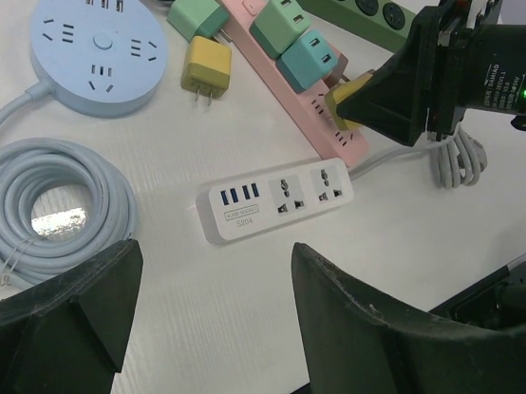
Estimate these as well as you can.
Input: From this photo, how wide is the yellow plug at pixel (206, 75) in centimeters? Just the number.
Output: 4.3
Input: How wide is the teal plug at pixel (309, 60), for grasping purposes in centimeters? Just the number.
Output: 4.9
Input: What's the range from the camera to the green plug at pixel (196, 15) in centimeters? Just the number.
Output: 34.3
